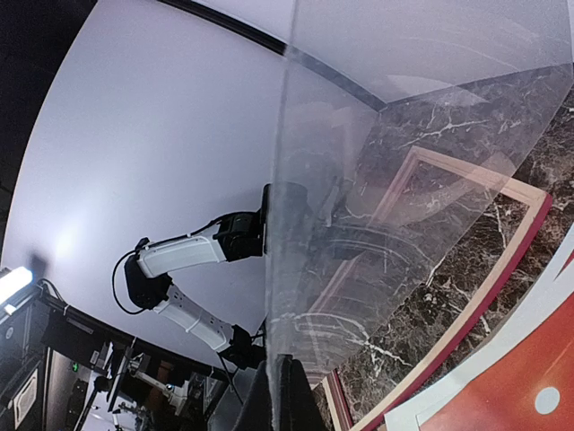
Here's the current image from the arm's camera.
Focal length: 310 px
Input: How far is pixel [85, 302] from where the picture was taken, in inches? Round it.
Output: That's 32 inches.
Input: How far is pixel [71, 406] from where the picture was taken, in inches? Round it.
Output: That's 200 inches.
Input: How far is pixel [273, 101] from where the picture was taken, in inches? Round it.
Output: That's 33 inches.
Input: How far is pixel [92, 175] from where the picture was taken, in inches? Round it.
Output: That's 30 inches.
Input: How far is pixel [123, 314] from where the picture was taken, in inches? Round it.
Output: That's 34 inches.
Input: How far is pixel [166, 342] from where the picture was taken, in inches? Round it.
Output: That's 35 inches.
